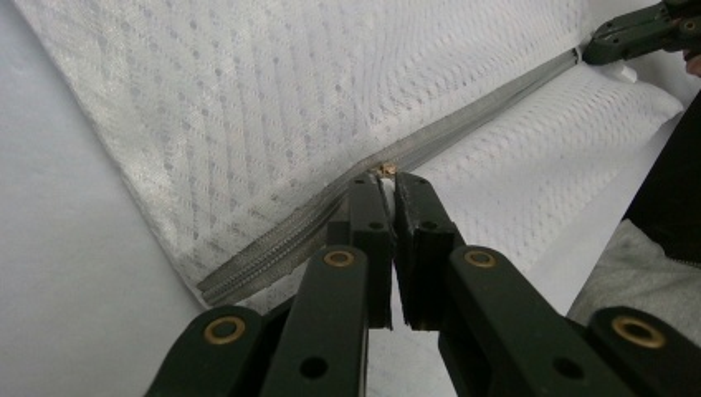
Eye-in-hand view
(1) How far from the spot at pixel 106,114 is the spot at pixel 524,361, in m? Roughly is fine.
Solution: Just about 0.11 metres.
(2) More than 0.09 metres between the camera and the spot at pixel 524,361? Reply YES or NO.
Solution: NO
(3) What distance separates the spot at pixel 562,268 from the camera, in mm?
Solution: 206 millimetres.
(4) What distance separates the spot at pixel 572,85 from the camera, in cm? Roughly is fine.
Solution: Somewhere near 22 centimetres.
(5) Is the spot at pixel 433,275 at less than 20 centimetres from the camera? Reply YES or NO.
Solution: YES
